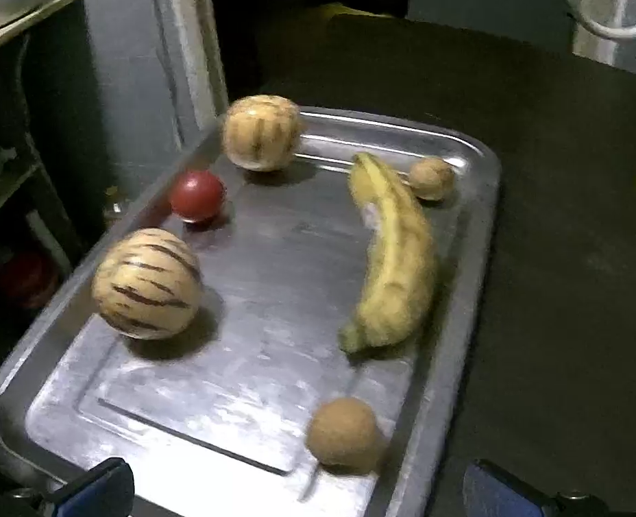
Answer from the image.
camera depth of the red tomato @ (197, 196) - 29 cm.
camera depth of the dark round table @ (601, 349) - 23 cm.
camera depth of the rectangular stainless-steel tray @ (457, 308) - 23 cm.
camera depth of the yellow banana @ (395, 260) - 23 cm.
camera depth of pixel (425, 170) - 30 cm.
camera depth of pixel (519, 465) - 19 cm.
